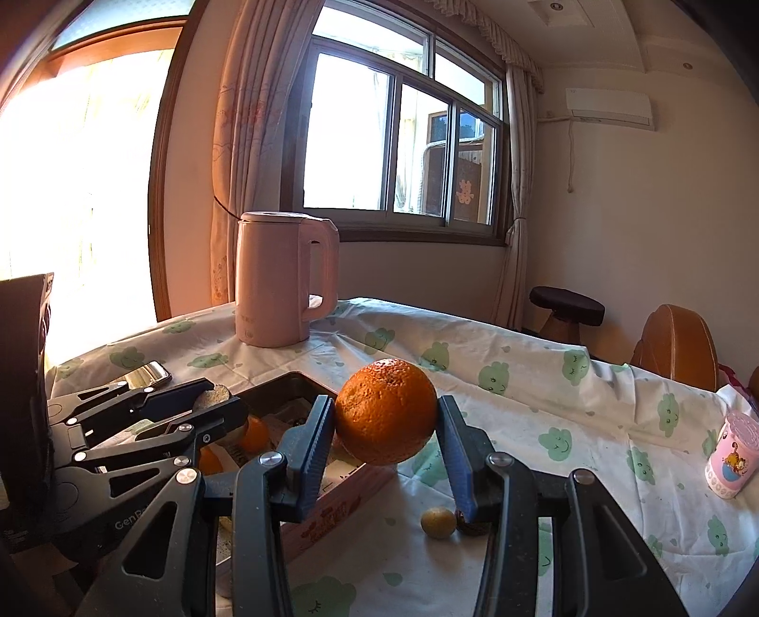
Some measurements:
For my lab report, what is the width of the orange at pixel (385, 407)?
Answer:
approx. 4.0 cm
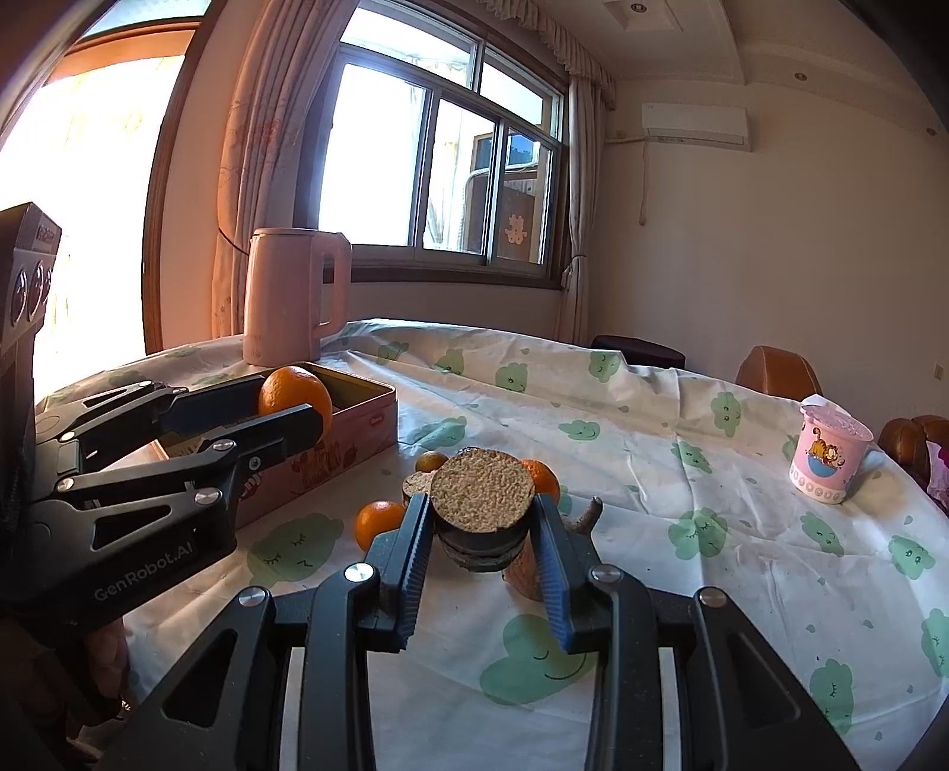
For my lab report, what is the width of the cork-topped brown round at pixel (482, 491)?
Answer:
approx. 3.2 cm
